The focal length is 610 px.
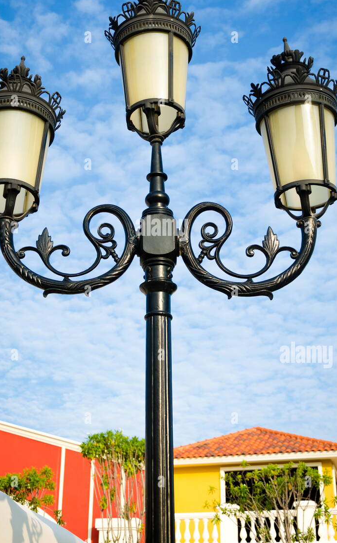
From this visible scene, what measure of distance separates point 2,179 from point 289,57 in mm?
1426

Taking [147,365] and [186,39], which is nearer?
[147,365]

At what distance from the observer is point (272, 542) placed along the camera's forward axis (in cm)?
1125

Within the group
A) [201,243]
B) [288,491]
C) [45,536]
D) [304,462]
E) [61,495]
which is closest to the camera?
[201,243]

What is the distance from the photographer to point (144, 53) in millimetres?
2571

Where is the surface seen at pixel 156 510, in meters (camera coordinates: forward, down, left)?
(1.92, 0.74, 0.04)

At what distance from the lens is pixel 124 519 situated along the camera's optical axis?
14.6 meters

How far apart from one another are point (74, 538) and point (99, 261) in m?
3.16

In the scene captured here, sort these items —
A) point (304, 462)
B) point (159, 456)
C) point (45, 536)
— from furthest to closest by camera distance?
point (304, 462), point (45, 536), point (159, 456)

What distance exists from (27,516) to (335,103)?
3.26 meters

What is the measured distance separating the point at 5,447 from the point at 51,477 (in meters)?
1.98

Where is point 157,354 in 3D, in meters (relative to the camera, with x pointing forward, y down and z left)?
(2.13, 0.29, 0.04)

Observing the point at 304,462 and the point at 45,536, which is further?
the point at 304,462

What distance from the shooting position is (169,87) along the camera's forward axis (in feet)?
8.24

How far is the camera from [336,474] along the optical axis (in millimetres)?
14522

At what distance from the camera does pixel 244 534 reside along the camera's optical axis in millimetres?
12324

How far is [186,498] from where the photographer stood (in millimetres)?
14488

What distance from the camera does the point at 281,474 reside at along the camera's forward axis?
1141 centimetres

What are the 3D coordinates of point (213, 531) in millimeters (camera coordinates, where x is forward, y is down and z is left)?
(12926, 5390, -923)

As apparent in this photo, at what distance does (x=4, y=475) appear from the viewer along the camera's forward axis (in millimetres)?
16634

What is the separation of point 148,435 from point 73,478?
1550 cm

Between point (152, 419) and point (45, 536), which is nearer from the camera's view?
point (152, 419)

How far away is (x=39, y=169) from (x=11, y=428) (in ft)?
52.7
